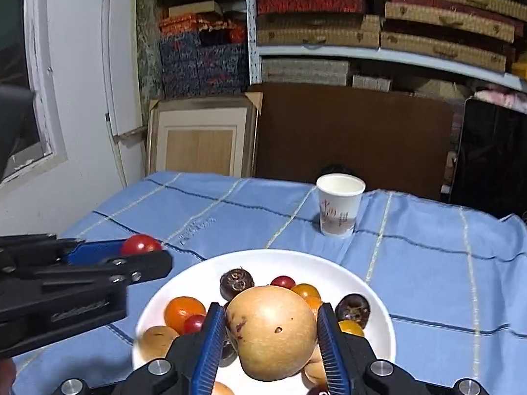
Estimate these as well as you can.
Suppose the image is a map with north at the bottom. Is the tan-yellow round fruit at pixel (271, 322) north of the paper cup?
yes

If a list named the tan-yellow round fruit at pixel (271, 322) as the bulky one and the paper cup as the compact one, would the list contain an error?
yes

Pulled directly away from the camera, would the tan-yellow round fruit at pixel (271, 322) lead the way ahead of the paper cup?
no

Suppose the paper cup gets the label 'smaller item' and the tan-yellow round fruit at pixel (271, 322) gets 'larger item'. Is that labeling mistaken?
yes

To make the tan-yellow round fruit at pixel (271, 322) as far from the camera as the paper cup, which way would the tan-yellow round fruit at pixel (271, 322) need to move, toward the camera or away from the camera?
away from the camera

